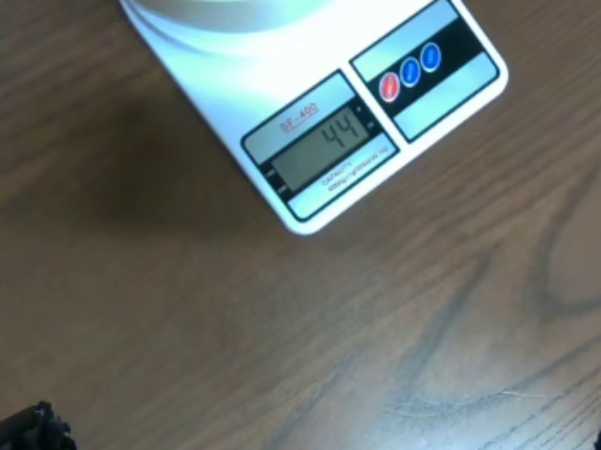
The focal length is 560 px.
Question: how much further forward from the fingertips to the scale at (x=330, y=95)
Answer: I'd say 0.233 m.

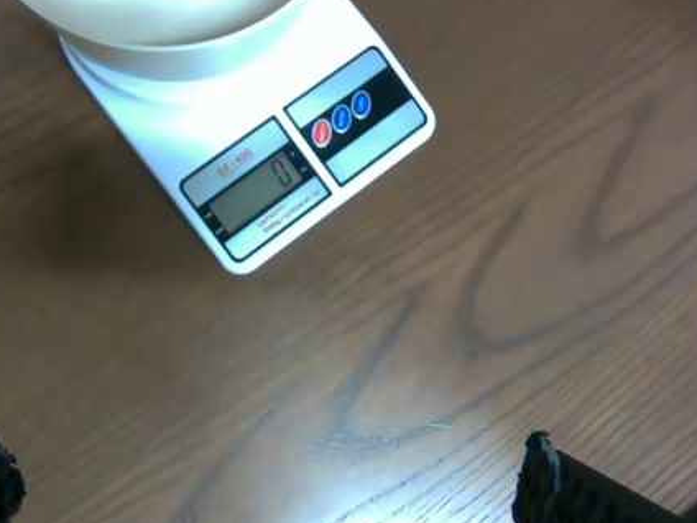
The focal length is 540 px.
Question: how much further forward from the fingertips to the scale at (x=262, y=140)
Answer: I'd say 0.233 m.

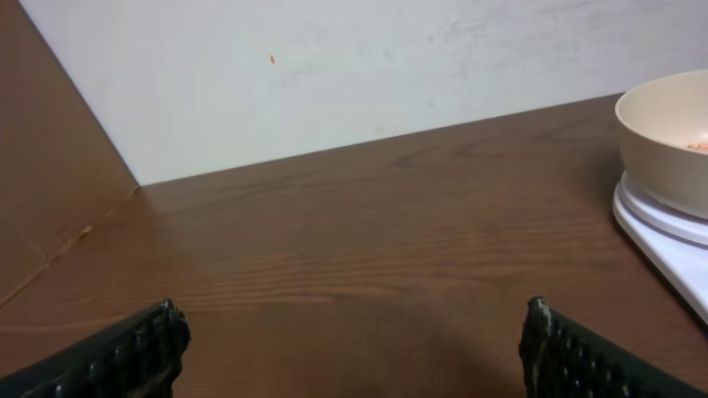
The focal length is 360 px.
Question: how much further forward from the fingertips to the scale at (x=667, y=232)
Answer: I'd say 0.160 m.

